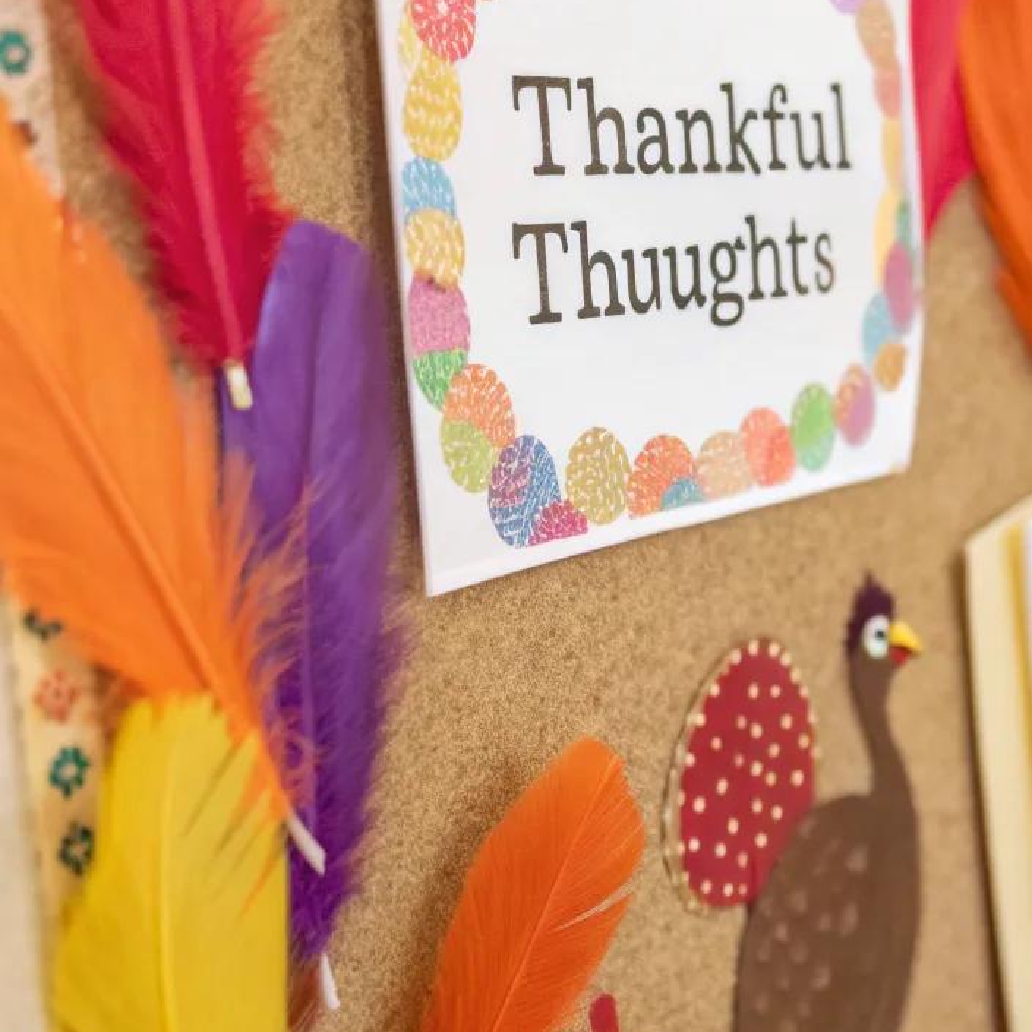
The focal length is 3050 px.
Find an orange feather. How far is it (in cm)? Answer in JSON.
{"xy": [516, 962], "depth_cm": 85.8}
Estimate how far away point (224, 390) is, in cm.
78.5
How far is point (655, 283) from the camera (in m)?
0.925
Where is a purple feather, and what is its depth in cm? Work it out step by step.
Location: (327, 537)
Edge pixels: (319, 227), (327, 943)
Apparent span = sqrt((327 - 319)^2 + (943 - 227)^2) = 716 px
Real span: about 19.1 cm
Distance from the camera = focal length * real span / apparent span = 3050 * 19.1 / 716 = 81.4 cm
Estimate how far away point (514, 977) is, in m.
0.857
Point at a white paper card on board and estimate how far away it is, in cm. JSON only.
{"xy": [634, 182], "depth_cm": 91.6}
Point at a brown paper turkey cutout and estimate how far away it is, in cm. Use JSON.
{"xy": [805, 928], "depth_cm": 101.8}
